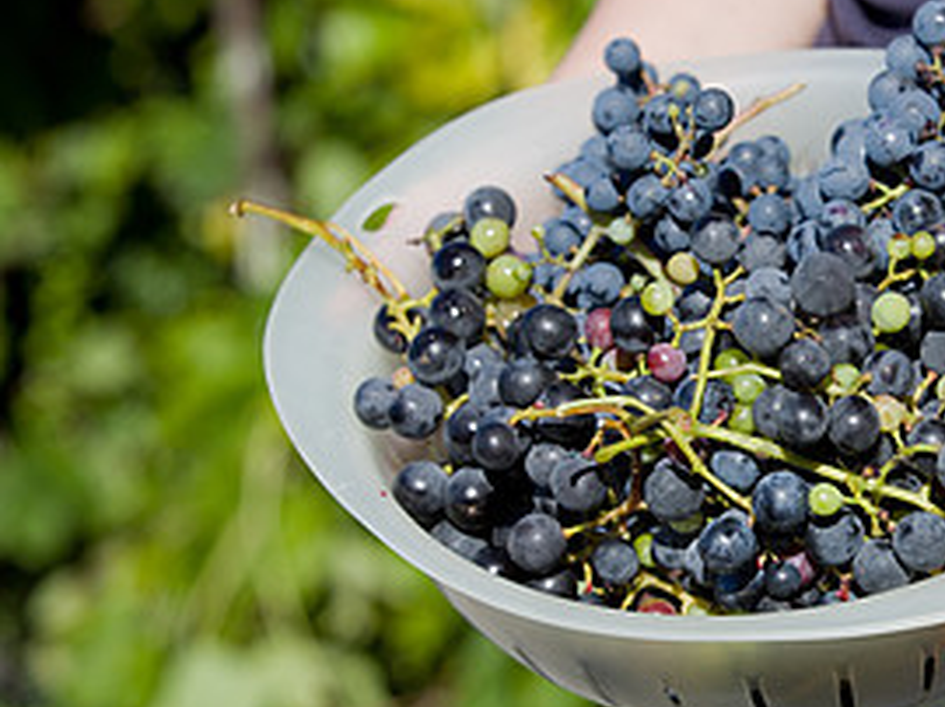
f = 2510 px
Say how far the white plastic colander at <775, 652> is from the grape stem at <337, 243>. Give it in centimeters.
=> Approximately 18.3 centimeters.
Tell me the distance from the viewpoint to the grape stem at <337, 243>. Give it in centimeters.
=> Approximately 70.8 centimeters.
